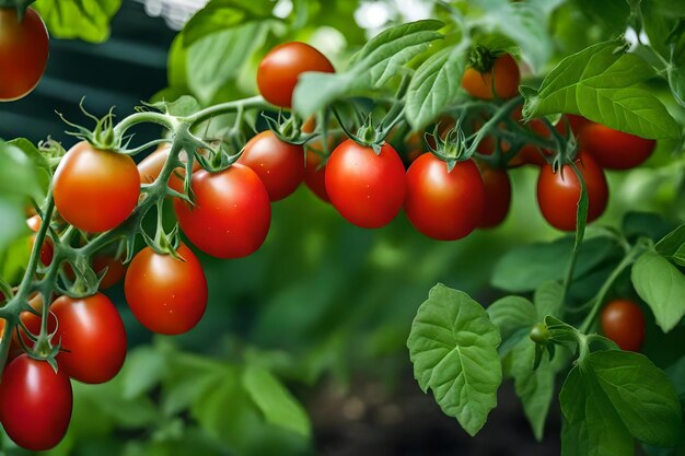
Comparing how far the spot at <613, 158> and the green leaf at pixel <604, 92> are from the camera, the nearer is the green leaf at pixel <604, 92>.
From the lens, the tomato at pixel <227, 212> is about 19 inches away.
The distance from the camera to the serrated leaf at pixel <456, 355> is 19 inches.
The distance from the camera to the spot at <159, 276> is 19 inches.
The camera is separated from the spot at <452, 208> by 20 inches.
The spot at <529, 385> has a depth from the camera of 22 inches.
